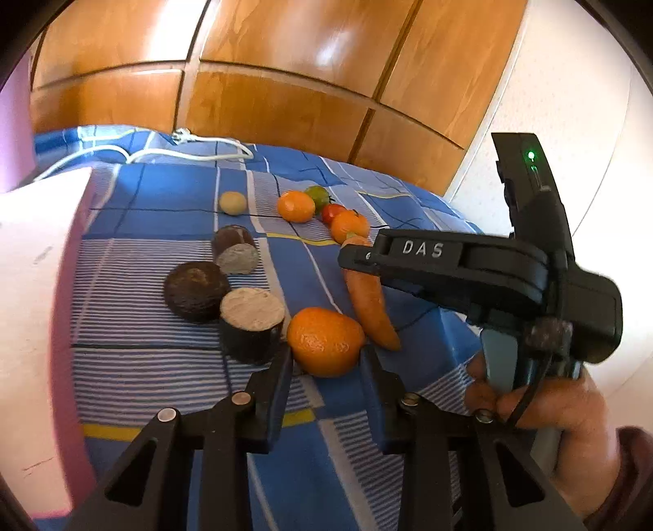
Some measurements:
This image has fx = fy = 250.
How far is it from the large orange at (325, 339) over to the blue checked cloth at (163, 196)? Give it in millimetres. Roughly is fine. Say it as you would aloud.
two hundred twenty-five millimetres
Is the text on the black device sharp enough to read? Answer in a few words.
Yes, it reads DAS.
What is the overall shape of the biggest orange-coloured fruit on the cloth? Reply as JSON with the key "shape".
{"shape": "round"}
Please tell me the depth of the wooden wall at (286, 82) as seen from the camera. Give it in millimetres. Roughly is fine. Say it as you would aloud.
three hundred fifty-six millimetres
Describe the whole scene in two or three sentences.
Several pieces of produce, or things that look like produce, lie on a blue patterned cloth in front of a glossy wooden panelled surface. A hand holds a black gripping device on the right, and black gripper jaws reach in from the bottom of the view. A white cord runs across the back of the cloth.
